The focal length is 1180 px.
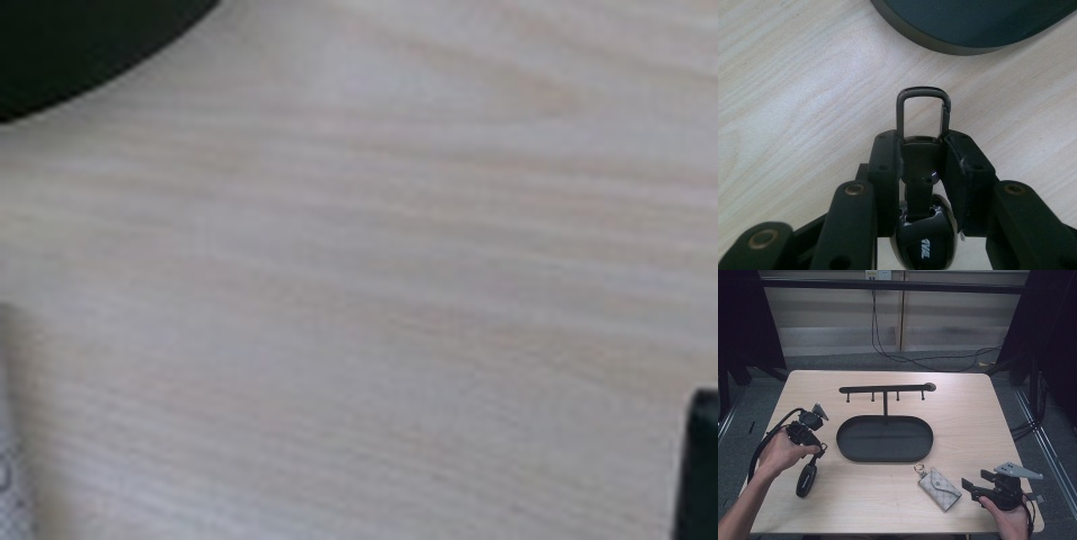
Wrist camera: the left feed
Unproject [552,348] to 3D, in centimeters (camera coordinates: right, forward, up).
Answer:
(2.9, 18.8, -1.3)

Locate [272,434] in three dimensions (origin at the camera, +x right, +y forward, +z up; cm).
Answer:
(-1.4, 18.1, -2.6)

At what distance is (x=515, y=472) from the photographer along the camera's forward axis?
0.174m

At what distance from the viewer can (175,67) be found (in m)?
0.239

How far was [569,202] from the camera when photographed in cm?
20.7

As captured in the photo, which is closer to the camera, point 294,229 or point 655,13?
point 294,229

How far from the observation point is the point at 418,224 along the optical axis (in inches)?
8.14

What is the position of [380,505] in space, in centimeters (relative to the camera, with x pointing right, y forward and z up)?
(0.3, 17.2, -3.5)

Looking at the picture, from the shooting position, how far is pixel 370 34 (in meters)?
0.240

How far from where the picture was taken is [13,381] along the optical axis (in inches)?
7.55

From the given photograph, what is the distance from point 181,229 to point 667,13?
0.330 ft

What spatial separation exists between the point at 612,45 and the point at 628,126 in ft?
0.071

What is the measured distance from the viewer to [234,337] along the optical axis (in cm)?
19.4

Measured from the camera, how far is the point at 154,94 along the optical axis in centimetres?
23.5

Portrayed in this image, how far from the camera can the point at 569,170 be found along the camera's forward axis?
0.695ft

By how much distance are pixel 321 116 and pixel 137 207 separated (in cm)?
3.9

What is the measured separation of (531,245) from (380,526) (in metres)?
0.057

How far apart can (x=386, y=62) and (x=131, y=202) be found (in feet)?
0.187

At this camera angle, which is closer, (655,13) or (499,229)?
(499,229)

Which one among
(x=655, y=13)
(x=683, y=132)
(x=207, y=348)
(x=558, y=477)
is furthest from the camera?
(x=655, y=13)

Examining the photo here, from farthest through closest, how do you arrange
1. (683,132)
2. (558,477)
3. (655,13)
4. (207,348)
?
1. (655,13)
2. (683,132)
3. (207,348)
4. (558,477)

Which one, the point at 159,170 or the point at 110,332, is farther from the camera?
the point at 159,170

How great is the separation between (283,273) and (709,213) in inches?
2.76
